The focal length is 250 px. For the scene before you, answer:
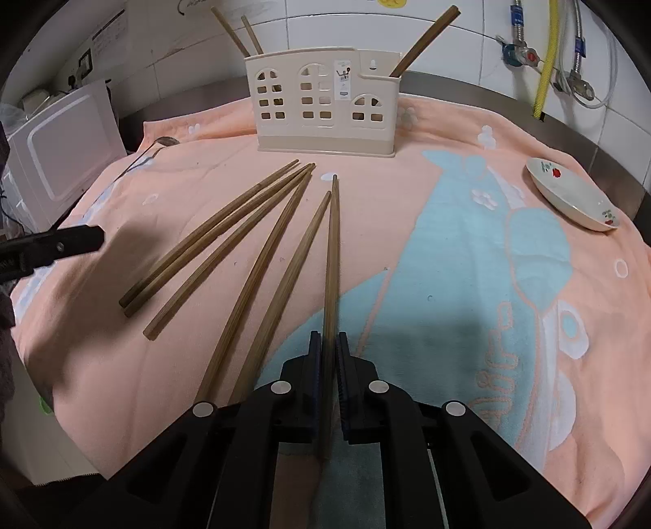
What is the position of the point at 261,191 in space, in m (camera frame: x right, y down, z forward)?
(-0.064, -0.086, 0.238)

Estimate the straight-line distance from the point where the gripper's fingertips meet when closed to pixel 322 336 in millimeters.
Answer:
5

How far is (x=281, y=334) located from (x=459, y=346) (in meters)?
0.100

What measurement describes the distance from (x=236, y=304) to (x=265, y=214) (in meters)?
0.095

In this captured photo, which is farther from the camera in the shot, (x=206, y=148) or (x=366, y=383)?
(x=206, y=148)

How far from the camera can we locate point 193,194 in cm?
24.6

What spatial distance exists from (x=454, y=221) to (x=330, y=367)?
16.5 cm

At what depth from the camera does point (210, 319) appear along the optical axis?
0.461 ft

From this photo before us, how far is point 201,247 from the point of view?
18.5 centimetres

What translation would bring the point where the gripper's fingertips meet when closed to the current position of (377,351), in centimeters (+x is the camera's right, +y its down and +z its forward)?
(2.6, 0.3, -0.4)

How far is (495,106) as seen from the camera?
0.271m

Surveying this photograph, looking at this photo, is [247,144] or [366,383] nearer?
[366,383]

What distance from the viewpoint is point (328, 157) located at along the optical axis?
11.33 inches

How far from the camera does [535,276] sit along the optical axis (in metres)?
0.147

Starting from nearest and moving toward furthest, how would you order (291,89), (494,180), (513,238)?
1. (513,238)
2. (291,89)
3. (494,180)

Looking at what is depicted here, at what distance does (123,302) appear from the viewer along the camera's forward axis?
144 mm

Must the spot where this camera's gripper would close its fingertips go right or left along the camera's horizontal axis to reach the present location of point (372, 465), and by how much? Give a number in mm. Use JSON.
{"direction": "right", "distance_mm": 20}

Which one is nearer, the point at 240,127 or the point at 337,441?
the point at 337,441

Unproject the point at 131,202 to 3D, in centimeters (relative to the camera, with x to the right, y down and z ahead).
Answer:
(-26.8, -10.3, 25.9)

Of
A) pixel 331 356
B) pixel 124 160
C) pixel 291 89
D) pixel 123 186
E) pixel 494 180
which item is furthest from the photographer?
pixel 124 160

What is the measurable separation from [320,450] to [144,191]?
369mm

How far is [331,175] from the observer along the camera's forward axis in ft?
0.831

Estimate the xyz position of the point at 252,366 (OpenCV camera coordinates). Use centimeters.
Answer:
(-3.7, 4.6, 12.0)

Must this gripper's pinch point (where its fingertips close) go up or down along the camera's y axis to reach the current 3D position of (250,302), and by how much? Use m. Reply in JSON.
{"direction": "up", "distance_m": 0.021}

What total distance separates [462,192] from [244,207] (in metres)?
0.226

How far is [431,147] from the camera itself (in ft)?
1.047

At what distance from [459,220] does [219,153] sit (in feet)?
1.104
